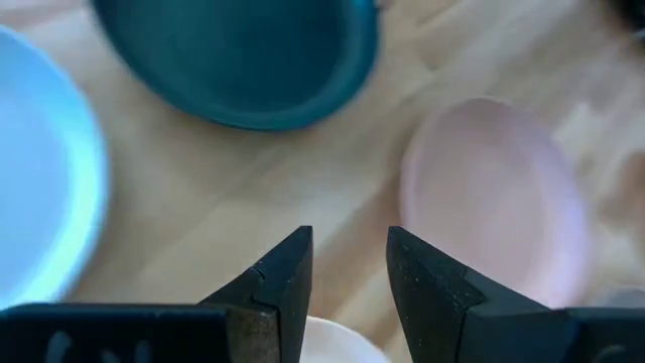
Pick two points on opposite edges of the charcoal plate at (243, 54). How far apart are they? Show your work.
Actual size: about 16.7 cm
Edges: (127, 65), (373, 65)
Size in the image = 373 - 127 = 246 px
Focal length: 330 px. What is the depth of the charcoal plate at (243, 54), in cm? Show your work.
Depth = focal length * actual size / size in the image = 330 * 16.7 / 246 = 22.4 cm
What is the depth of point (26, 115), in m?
0.188
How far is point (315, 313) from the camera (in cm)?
22.4
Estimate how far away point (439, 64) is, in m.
0.315
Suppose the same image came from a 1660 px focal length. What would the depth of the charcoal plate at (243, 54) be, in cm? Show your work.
Depth = focal length * actual size / size in the image = 1660 * 16.7 / 246 = 112.7 cm
